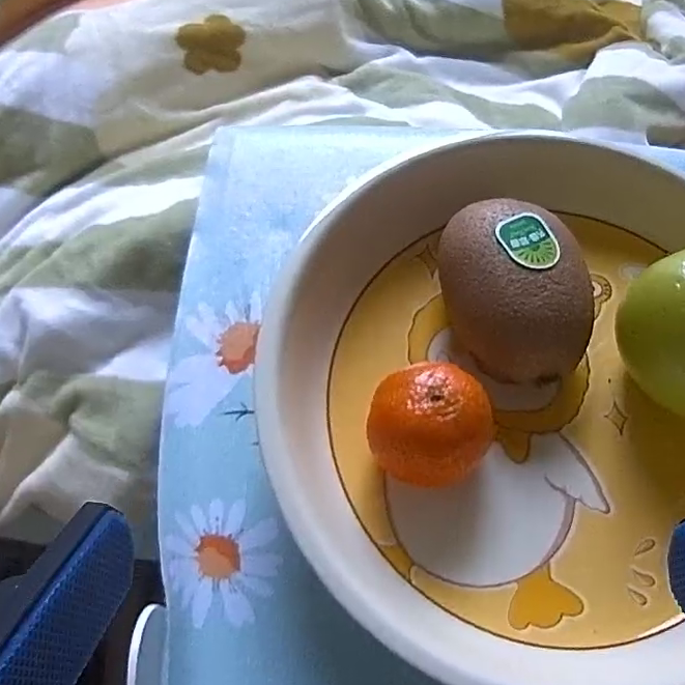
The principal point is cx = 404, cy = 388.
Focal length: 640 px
- Relative to the camera, where is the kiwi? Axes are x right, y down, z forward; units are inches.
= (1.3, -0.5, 7.4)
